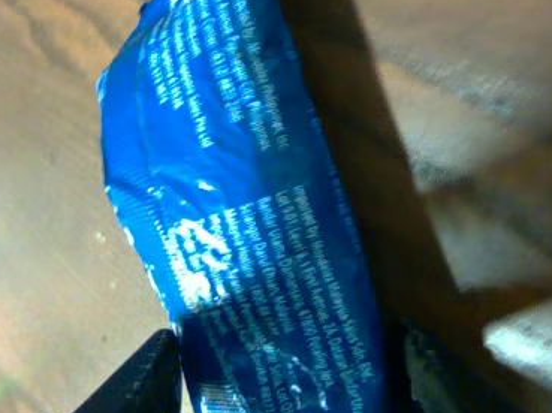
The lateral shift required before the jaws line up with the blue packet @ <225, 189> is 8 millimetres to the left.
